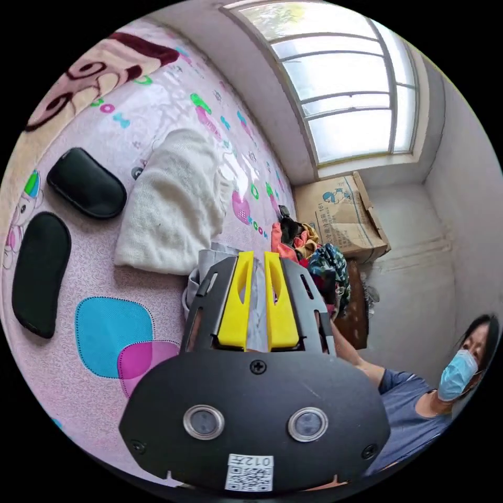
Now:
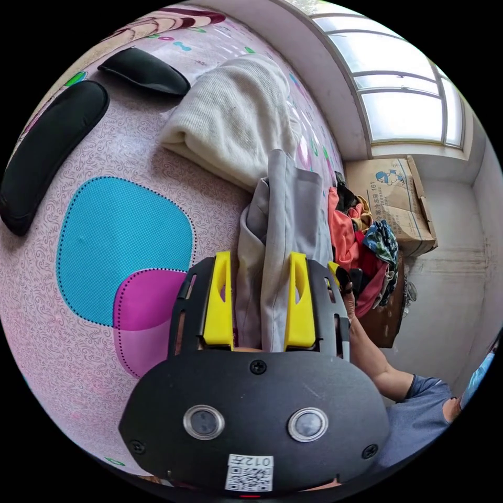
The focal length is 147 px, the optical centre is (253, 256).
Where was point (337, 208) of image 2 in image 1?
[282, 241]
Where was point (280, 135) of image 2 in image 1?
[206, 216]
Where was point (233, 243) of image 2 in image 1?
[179, 315]
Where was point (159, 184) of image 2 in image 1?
[122, 293]
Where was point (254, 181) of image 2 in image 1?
[186, 272]
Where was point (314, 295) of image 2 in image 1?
moved
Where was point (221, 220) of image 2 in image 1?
[167, 302]
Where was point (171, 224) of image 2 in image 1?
[136, 316]
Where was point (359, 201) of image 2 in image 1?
[304, 228]
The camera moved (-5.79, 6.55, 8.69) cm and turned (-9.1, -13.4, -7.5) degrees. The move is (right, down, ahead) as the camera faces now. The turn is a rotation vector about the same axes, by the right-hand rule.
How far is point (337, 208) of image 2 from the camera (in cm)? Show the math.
In image 1: (282, 241)
Lens distortion: too large to triangulate
Depth by eye ≈ 66.1 cm
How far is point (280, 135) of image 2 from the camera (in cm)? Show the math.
In image 1: (206, 216)
Lens distortion: too large to triangulate
Depth by eye ≈ 19.1 cm
